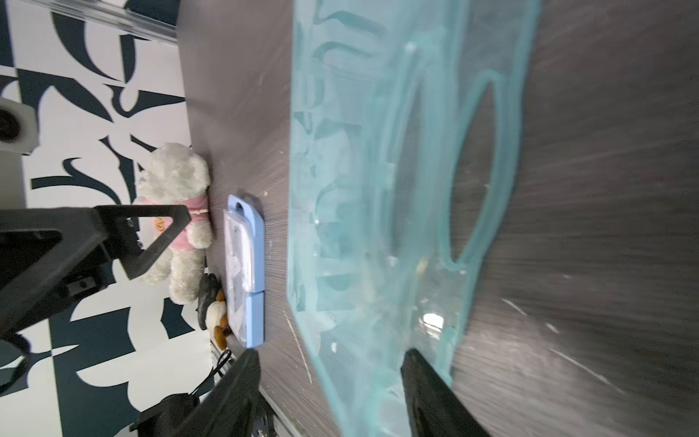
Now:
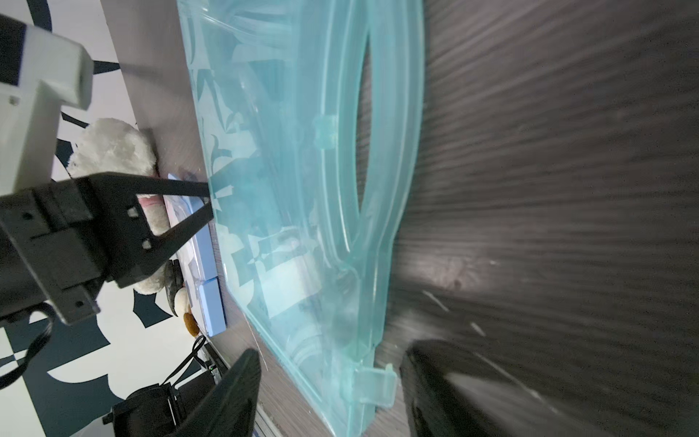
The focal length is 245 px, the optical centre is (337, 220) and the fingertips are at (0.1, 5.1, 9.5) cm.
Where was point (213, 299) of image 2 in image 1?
[257, 311]
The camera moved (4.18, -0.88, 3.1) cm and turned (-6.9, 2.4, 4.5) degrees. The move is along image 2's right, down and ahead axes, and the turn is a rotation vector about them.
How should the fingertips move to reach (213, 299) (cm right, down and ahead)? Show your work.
Same point in image 1: (257, 311)
Lens distortion: small
Without the rotation = (257, 311) rotated by (6.9, -2.4, -4.5) degrees = (255, 286)
Shift in x = 255 - 213 = 42 px
Pixels from centre = 255 - 337 = -82 px
Depth = (focal length * move right - pixels from centre * move ahead) / shift = (245 * 4.18 - (-82) * 3.1) / 42 = (1024.1 - (-254.2)) / 42 = 1278.3 / 42 = 30.4 cm
Right of the camera ~ -15.4 cm
Down from the camera ~ 9.1 cm
From the fingertips = (right, down, depth) - fingertips = (-15.4, 9.1, 30.4) - (0.1, 5.1, 9.5) = (-15.5, 4.0, 20.9) cm
Between the fingers? no
